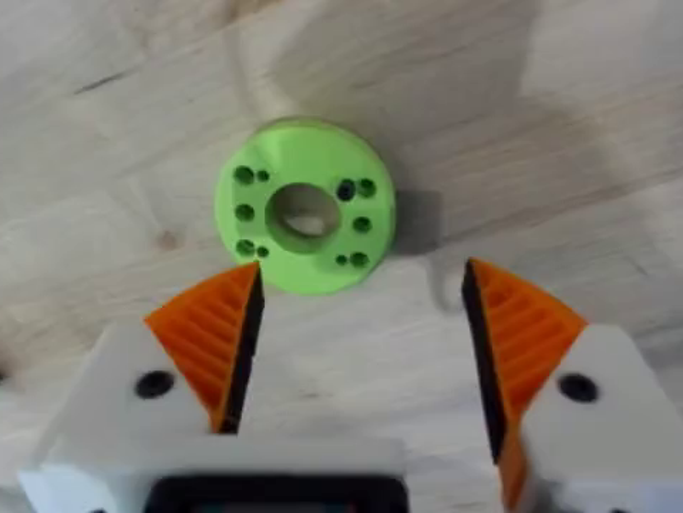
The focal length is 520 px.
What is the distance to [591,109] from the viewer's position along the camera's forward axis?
23.5 cm

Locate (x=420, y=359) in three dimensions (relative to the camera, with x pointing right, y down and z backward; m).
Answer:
(0.047, 0.062, -0.312)

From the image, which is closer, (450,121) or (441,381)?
(450,121)

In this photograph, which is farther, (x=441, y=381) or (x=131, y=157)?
(x=441, y=381)

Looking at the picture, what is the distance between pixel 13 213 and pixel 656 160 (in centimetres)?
33.5

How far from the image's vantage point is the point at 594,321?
287 millimetres

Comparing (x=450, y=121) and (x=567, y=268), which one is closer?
(x=450, y=121)

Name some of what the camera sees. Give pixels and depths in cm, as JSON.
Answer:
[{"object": "disc", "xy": [303, 207], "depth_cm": 27.0}]

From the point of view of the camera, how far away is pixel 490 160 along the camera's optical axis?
0.823 feet

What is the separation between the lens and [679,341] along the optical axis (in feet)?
0.945

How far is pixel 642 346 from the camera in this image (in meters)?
0.292

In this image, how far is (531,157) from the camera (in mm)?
248

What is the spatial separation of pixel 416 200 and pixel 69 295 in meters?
0.214

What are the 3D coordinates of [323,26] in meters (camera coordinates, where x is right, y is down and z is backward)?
(-0.008, -0.102, -0.230)

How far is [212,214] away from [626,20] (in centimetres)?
21.5

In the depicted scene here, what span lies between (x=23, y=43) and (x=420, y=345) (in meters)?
0.256

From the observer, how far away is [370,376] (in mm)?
321

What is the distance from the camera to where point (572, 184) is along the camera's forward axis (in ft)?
0.827
